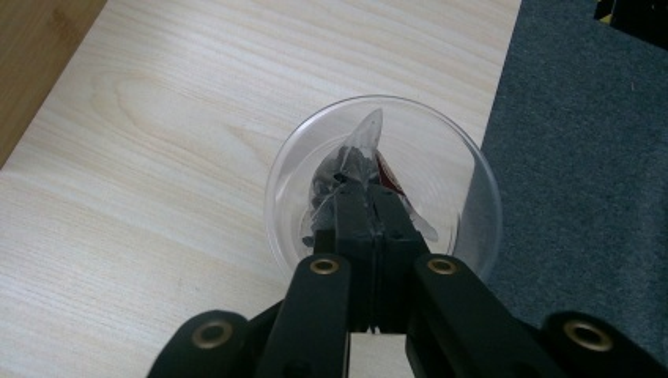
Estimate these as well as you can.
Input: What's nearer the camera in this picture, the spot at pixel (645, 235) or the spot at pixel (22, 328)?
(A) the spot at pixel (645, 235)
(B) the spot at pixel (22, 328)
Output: (B)
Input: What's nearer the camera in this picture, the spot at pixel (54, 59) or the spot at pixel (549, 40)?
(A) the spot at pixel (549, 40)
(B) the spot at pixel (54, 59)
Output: (B)
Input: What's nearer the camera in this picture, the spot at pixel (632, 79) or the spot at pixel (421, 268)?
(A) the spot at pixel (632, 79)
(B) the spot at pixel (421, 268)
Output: (B)
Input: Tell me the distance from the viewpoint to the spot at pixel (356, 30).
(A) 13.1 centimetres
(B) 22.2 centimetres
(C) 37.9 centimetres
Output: (B)
